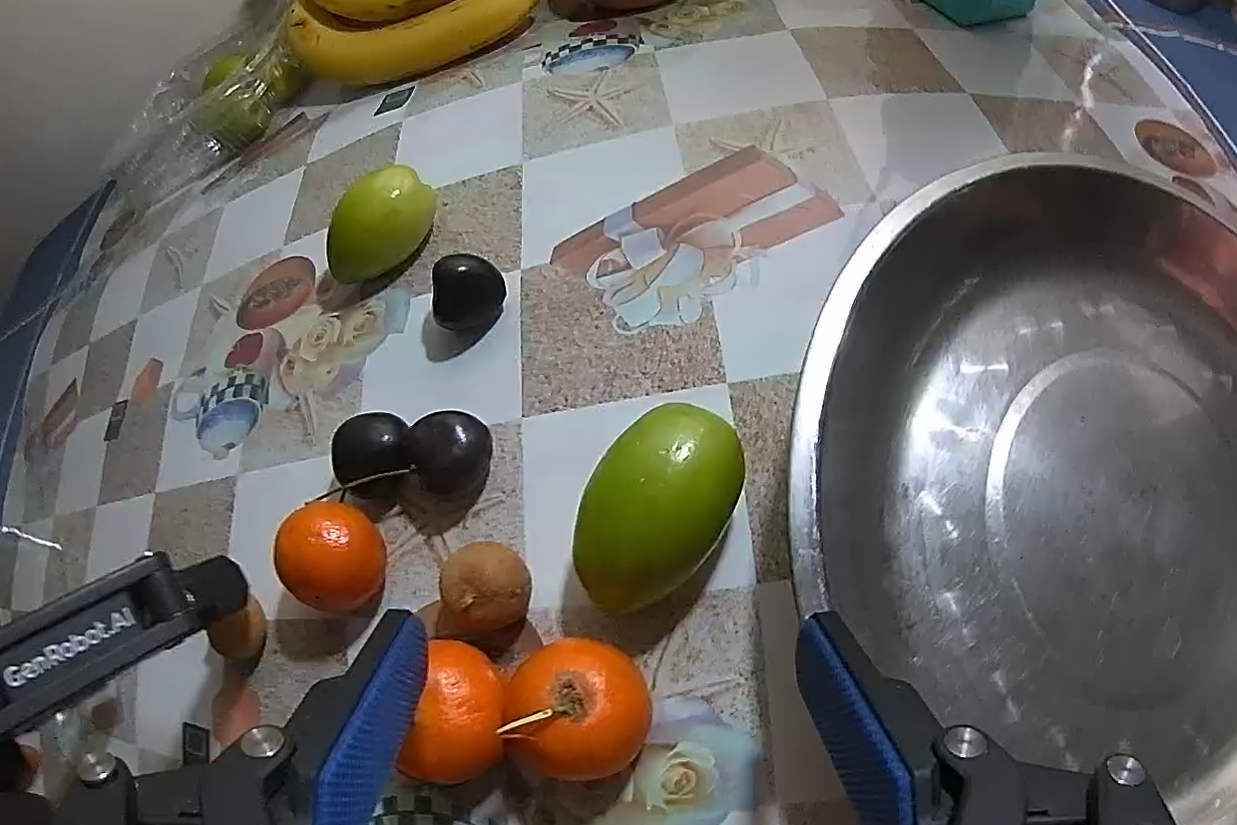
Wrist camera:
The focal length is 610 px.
To centre the steel bowl at [1088, 501] in a zoomed-in view, which direction should the view window pan, right or left?
right
For the quickest grab of the steel bowl at [1088, 501], should the gripper parked at the right or left edge of the picture be used?
right
